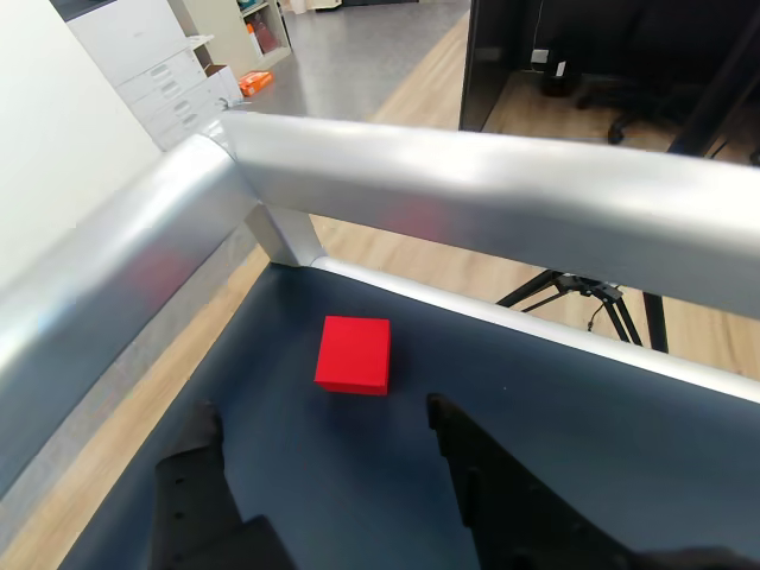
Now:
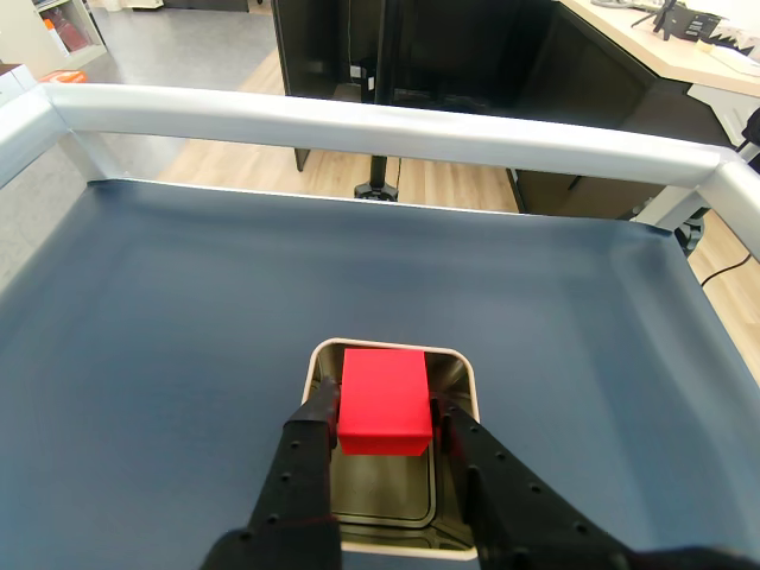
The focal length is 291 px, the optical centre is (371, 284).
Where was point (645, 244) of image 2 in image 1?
out of view
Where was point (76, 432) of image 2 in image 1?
out of view
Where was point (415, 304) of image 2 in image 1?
out of view
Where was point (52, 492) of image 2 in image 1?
out of view
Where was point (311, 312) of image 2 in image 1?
out of view
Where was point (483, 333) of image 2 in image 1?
out of view
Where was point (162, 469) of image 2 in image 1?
out of view
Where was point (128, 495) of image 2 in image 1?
out of view
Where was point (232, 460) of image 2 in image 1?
out of view
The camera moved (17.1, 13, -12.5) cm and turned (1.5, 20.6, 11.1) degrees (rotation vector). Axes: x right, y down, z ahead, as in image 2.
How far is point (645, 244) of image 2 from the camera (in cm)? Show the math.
Match in image 1: out of view, so can't triangulate
Depth ~ 33.2 cm
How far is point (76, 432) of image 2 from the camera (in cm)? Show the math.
Match in image 1: out of view, so can't triangulate
Depth ~ 20.6 cm
